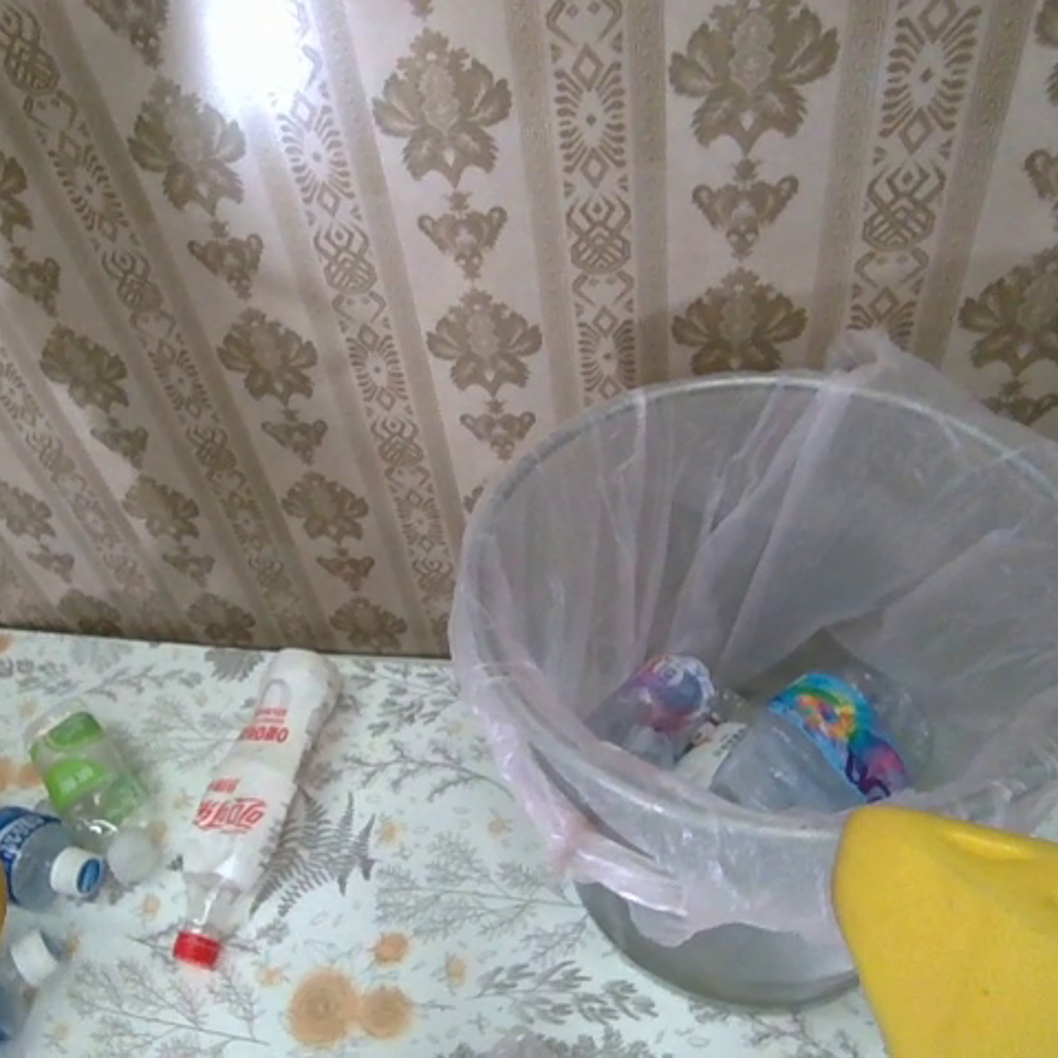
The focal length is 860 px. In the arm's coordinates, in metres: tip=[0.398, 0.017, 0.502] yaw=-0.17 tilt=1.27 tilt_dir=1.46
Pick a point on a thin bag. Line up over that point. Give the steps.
Thin bag: pixel (929, 508)
Spot straight below the gripper: below the picture
Error right in the picture ≈ 0.217 m
Error up in the picture ≈ 0.272 m
Picture right, in the arm's axes = (cos(yaw), sin(yaw)) = (cos(-0.17), sin(-0.17)) = (0.986, -0.169)
Picture up, in the arm's axes = (-sin(yaw), cos(yaw)) = (0.169, 0.986)
Move = error right × picture right + error up × picture up = 0.217 × (0.986, -0.169) + 0.272 × (0.169, 0.986) = (0.260, 0.232) m
Goal = tip + move = (0.398, 0.017) + (0.260, 0.232) = (0.658, 0.249) m
Distance to move = √(0.260² + 0.232²) = 0.348 m
Lined up before the move (within 0.02 m)? 0.348 ≥ 0.02, so no
